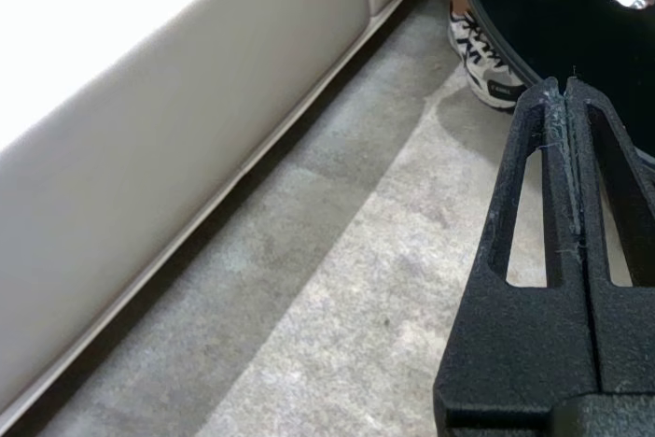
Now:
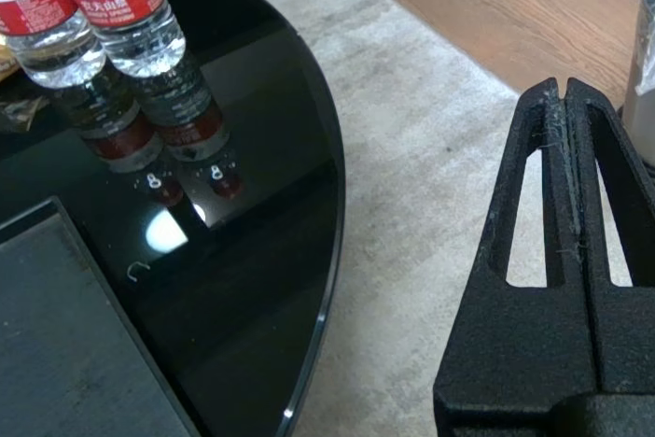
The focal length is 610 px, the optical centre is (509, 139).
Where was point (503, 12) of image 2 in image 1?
hidden
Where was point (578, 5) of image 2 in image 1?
out of view
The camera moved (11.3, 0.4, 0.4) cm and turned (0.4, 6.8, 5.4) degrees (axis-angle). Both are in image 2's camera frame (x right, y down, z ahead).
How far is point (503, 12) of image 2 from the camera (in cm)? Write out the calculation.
Same point in image 1: hidden, so can't triangulate
Depth by eye ≈ 139.3 cm
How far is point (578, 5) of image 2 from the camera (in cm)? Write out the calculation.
Same point in image 1: out of view, so can't triangulate
Depth by eye ≈ 141.1 cm
